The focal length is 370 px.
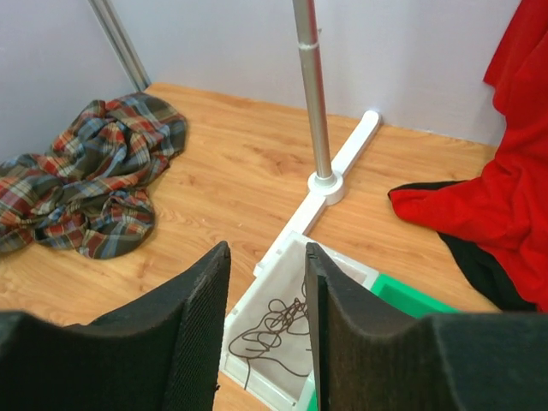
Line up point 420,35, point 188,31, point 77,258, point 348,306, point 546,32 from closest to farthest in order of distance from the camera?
point 348,306 → point 546,32 → point 420,35 → point 77,258 → point 188,31

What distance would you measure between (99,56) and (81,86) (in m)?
0.08

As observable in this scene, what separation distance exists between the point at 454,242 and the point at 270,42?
1.498 feet

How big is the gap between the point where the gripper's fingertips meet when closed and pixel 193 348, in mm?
67

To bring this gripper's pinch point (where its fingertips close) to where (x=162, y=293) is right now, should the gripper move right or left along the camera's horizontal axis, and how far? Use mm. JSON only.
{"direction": "left", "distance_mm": 26}

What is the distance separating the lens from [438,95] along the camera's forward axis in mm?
580

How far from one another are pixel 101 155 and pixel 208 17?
318mm

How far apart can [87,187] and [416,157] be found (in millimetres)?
540

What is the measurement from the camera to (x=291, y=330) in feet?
1.52

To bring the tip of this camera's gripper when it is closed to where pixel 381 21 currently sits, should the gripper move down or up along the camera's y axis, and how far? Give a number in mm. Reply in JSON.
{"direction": "up", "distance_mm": 291}

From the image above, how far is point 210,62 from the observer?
76.6 cm

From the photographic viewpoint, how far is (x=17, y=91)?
68.1 cm

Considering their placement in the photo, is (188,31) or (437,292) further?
(188,31)

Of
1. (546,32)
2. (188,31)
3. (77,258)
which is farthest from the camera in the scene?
(188,31)

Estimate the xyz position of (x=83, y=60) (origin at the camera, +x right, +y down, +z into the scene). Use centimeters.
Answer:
(-39.8, -30.3, 77.3)

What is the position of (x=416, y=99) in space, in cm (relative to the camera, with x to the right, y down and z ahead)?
(23.9, -17.7, 60.6)

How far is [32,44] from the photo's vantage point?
68.1 cm

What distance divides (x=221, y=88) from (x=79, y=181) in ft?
1.17

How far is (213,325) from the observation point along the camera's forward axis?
108mm

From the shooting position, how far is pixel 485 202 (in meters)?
0.48

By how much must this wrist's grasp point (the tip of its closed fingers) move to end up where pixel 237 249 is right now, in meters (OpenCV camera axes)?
(-0.052, 0.048, 0.408)

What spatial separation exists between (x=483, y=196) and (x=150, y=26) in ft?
2.31

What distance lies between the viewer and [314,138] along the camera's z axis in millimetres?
501

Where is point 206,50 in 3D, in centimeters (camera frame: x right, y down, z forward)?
(-13.5, -31.4, 74.3)

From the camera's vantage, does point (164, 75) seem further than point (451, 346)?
Yes

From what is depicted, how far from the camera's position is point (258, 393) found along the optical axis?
396 mm
